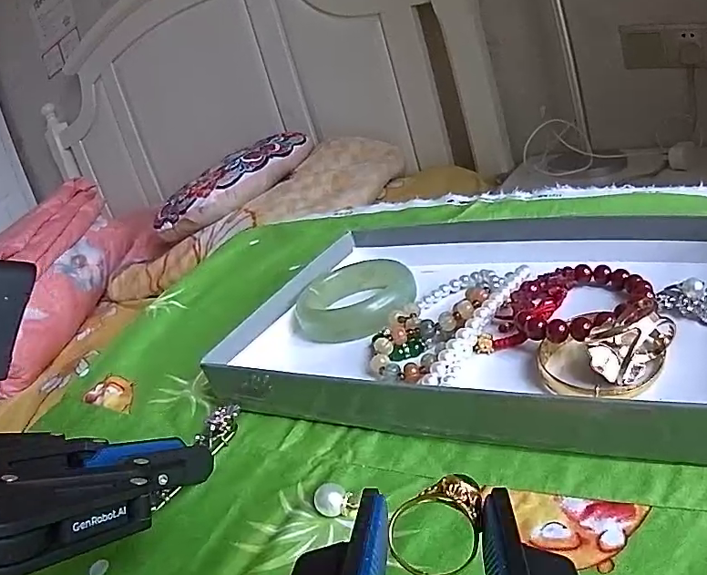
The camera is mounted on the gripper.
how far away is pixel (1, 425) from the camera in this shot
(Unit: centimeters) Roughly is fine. 87 cm.
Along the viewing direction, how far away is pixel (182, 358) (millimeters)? Approximately 396 mm.
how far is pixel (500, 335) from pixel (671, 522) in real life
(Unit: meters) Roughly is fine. I get 0.14 m.
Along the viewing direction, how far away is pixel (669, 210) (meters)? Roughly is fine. About 0.36 m.
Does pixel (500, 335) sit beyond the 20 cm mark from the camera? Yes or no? Yes
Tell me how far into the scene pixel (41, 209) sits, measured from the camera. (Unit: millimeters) It's about 1193 mm away.
